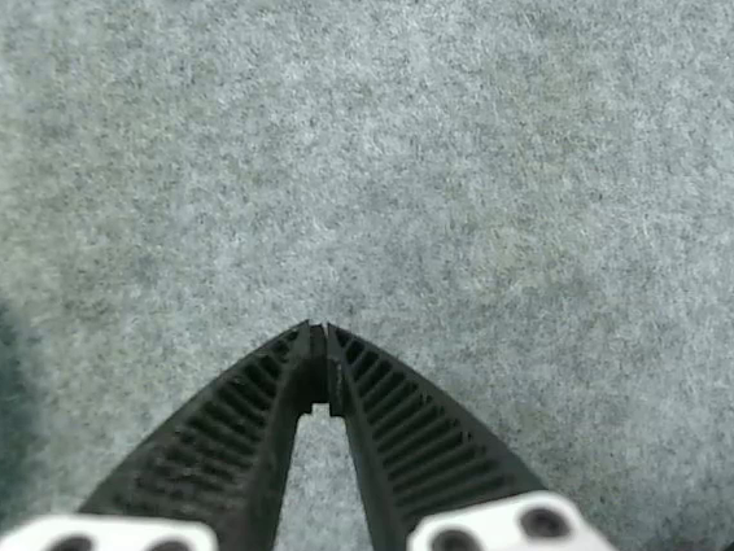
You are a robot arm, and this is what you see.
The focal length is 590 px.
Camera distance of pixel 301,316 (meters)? 0.175 m from the camera.
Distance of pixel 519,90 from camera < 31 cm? Yes
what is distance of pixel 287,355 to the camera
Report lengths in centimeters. Depth: 12.0 cm.
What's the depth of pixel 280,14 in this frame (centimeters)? It's 18.8 cm away.
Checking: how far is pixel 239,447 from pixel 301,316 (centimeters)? 8.1 cm or so.
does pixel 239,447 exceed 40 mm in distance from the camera Yes
